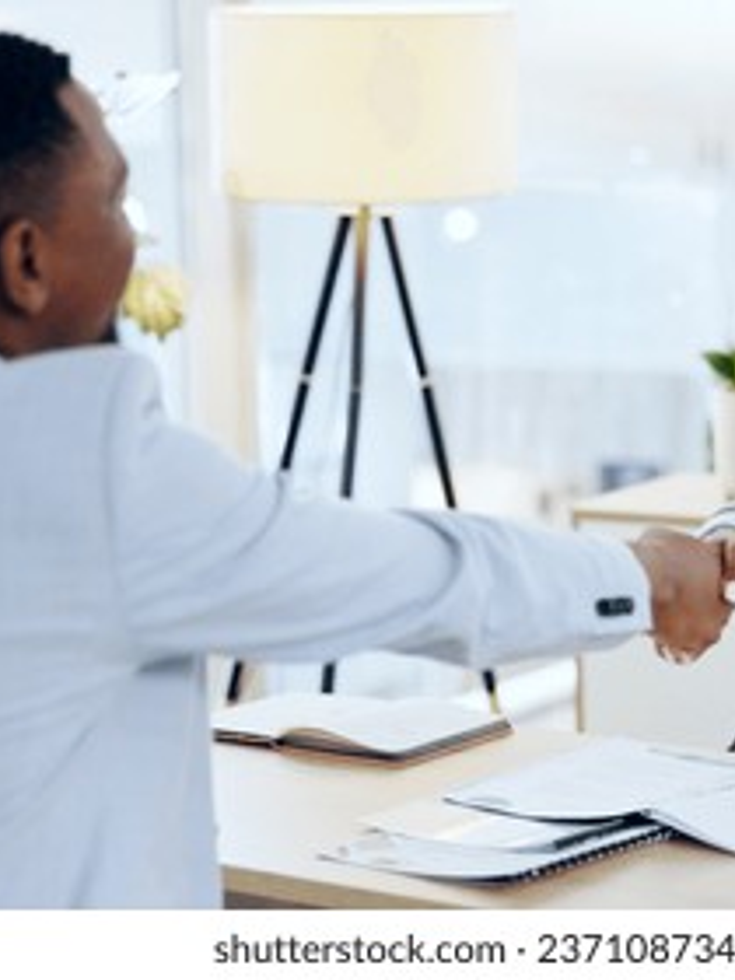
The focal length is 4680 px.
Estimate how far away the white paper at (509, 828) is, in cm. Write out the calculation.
Opposite edges: (366, 827), (621, 820)
Real span ≈ 22.8 cm
Span in pixels = √((621 − 366)² + (827 − 820)²) = 255 px
Distance = focal length × real span ÷ span in pixels = 4680 × 22.8 ÷ 255 = 418.4 cm
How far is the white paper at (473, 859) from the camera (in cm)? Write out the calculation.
Opposite edges: (325, 852), (644, 842)
Real span ≈ 27.2 cm
Span in pixels = √((644 − 325)² + (852 − 842)²) = 319 px
Distance = focal length × real span ÷ span in pixels = 4680 × 27.2 ÷ 319 = 399.0 cm
